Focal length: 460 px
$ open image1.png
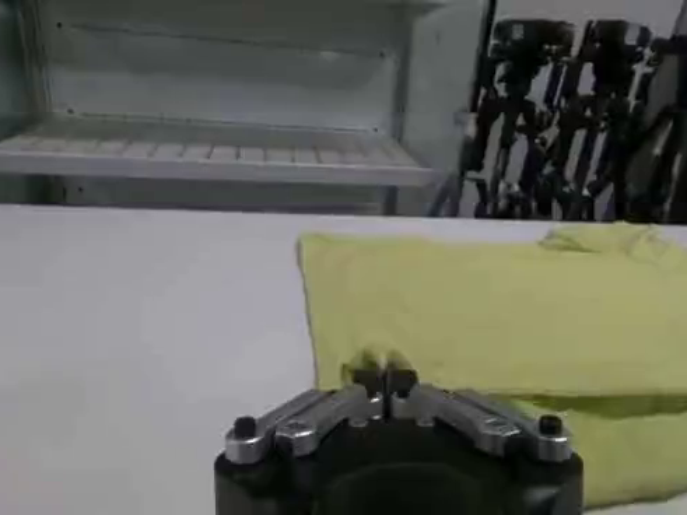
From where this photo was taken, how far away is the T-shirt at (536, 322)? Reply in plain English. Depth: 0.359 m.
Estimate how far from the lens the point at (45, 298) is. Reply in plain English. I'd say 0.332 m.
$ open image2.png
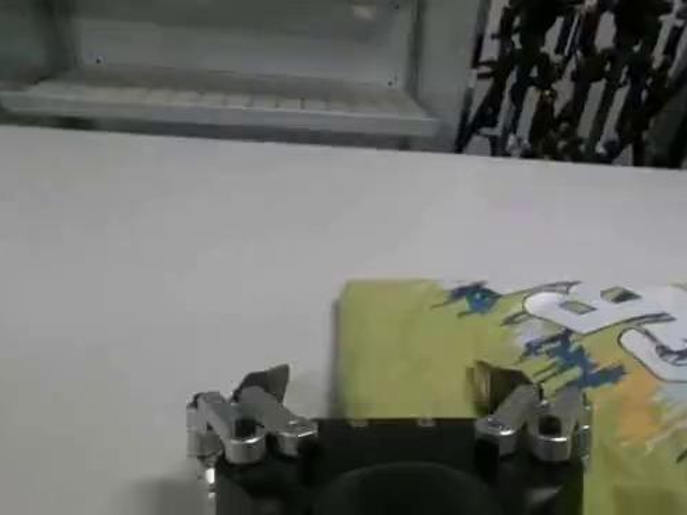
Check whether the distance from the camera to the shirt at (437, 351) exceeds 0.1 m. yes
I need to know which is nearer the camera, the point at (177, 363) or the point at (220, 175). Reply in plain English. Should be the point at (177, 363).
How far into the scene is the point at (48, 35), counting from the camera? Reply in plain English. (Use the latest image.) Close to 1.146 m.
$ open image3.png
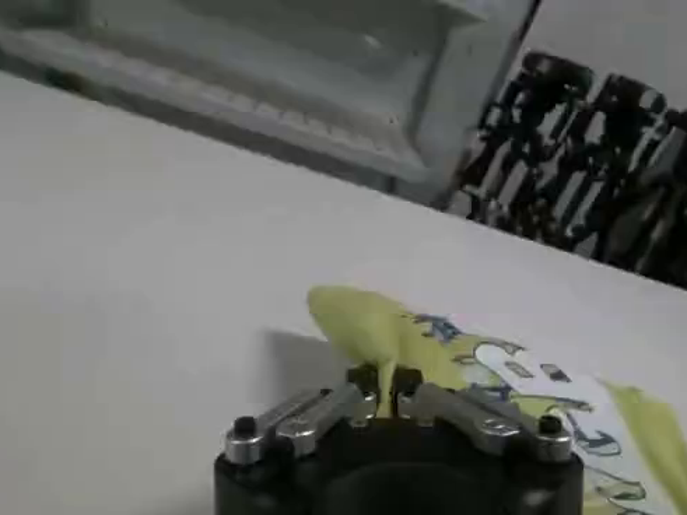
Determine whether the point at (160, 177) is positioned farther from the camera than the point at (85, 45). no
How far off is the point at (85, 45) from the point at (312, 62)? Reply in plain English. About 0.548 m apart.
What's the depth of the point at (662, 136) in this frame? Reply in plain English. Approximately 1.416 m.
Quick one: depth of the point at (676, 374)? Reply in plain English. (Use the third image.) Its depth is about 0.428 m.
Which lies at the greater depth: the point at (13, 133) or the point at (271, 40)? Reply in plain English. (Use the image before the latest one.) The point at (271, 40) lies farther out.
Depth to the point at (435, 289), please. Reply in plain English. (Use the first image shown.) That's 0.394 m.
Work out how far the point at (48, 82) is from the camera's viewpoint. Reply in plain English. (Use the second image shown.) The depth is 1.064 m.
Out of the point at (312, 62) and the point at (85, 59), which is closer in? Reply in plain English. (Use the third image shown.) That's the point at (85, 59).
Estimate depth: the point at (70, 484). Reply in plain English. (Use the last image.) I'd estimate 0.170 m.
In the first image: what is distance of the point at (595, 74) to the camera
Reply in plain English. Somewhere near 1.196 m.
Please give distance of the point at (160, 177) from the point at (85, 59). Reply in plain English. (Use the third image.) approx 0.685 m
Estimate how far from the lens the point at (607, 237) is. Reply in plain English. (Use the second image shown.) I'd say 0.410 m.
